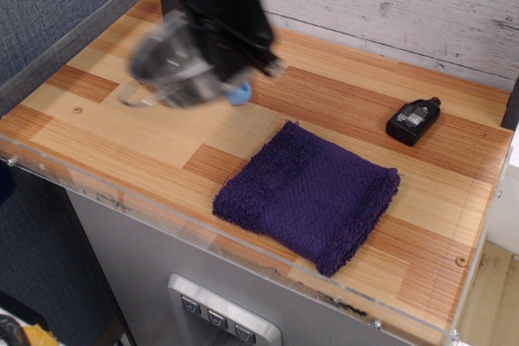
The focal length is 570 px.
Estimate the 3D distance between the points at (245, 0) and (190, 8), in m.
0.030
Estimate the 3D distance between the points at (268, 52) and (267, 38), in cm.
1.5
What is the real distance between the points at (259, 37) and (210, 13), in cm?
3.3
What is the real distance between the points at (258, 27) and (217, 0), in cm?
2.8
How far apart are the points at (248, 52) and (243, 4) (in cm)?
2.6
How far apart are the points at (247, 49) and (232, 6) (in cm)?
2.5
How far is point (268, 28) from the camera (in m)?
0.291
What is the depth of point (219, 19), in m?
0.298
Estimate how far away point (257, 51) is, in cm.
30.7
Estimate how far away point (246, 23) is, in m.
0.295
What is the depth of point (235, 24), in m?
0.295
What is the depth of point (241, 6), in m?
0.301
